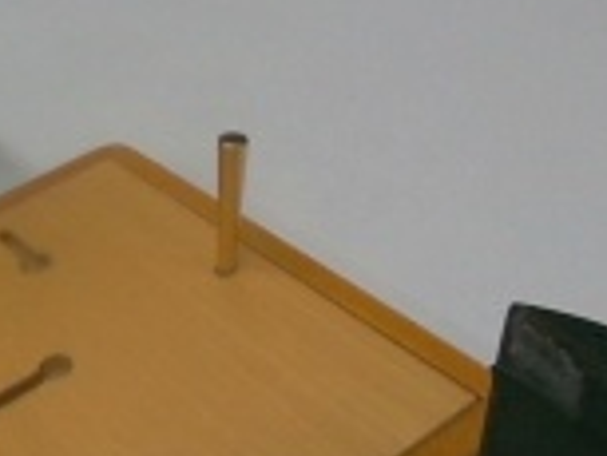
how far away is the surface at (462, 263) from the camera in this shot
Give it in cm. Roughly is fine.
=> 28 cm
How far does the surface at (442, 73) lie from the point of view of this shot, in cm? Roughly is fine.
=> 38 cm
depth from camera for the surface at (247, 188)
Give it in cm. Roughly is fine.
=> 32 cm
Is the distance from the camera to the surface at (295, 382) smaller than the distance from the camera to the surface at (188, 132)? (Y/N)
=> Y
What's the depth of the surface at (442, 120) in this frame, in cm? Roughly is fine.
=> 35 cm
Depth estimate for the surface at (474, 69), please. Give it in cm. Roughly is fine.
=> 39 cm
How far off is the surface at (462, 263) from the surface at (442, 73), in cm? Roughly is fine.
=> 12 cm
